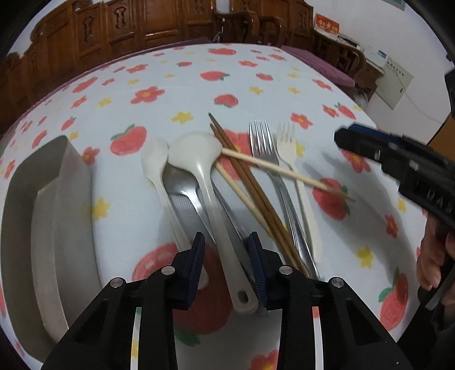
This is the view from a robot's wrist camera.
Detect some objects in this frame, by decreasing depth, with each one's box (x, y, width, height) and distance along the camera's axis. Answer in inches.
purple seat cushion: [281, 46, 74, 41], 26.2 in
white plastic fork: [276, 123, 48, 139], 7.4 in
metal fork: [249, 120, 71, 160], 7.1 in
wooden chopstick: [222, 148, 134, 54], 6.6 in
white ladle: [141, 138, 67, 152], 6.1 in
wooden chopstick: [215, 162, 58, 76], 5.9 in
white ladle: [168, 132, 90, 182], 5.8 in
metal spoon: [162, 164, 52, 76], 5.7 in
wooden chopstick: [209, 113, 100, 164], 5.2 in

